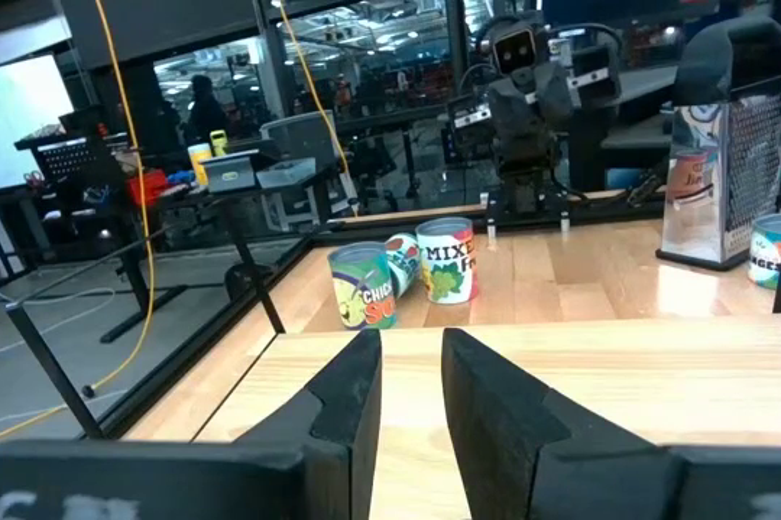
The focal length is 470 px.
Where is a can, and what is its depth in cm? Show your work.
Position in the image: (363, 283)
Opposite edges: (336, 292), (390, 282)
Span in the image = sqrt((390 - 336)^2 + (292 - 282)^2) = 55 px
Actual span ≈ 5.8 cm
Distance from the camera = focal length * actual span / span in the image = 470 * 5.8 / 55 = 49.6 cm
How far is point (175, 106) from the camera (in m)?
3.548
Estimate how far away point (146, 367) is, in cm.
235.6
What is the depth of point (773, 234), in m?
0.435
